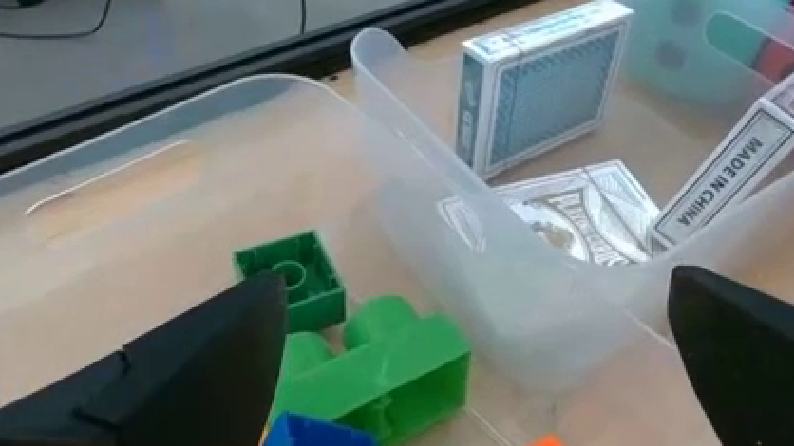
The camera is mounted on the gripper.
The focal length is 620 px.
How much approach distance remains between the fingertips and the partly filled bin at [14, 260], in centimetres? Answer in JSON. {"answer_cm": 12}
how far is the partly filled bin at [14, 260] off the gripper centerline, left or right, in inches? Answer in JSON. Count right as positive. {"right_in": -7}
